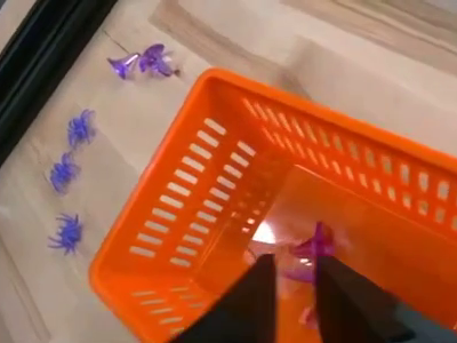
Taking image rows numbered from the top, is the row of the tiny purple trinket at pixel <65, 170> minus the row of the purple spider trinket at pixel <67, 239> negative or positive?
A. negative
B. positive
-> A. negative
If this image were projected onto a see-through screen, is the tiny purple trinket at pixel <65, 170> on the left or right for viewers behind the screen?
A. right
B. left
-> A. right
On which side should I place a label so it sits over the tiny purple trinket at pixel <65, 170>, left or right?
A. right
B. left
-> B. left
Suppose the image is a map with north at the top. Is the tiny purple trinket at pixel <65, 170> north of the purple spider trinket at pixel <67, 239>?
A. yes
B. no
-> A. yes
